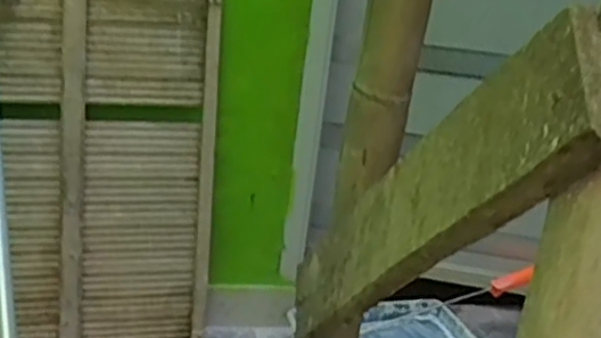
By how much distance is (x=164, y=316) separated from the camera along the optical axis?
1.401 metres

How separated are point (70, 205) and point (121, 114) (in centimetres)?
18.2

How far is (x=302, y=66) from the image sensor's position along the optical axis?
1.445 m

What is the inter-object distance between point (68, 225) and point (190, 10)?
434 millimetres

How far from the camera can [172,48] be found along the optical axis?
1299 mm

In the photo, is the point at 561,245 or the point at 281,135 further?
the point at 281,135

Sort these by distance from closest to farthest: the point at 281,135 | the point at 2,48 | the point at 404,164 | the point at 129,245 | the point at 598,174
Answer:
the point at 598,174, the point at 404,164, the point at 2,48, the point at 129,245, the point at 281,135

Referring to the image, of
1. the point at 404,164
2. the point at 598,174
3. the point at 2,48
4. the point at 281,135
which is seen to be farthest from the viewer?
the point at 281,135

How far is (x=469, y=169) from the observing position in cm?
43.5

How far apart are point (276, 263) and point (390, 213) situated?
97.8 centimetres

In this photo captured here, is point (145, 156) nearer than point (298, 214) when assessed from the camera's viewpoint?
Yes

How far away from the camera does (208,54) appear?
131.3cm

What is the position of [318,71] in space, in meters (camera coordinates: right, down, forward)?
(0.034, -0.191, 1.452)

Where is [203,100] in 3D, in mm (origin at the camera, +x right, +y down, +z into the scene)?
(-174, -122, 1321)

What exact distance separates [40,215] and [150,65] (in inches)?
12.85

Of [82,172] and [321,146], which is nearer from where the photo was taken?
[82,172]

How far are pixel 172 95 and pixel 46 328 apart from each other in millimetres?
477

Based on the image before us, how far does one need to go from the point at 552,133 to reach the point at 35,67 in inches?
42.07

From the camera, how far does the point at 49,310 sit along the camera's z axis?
1328 millimetres

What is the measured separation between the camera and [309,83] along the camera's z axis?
1.462m

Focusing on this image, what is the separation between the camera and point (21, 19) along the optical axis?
121.1 cm

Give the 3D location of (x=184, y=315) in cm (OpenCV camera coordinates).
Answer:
(-21.9, 27.7, 141.2)

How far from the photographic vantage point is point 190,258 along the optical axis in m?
1.392
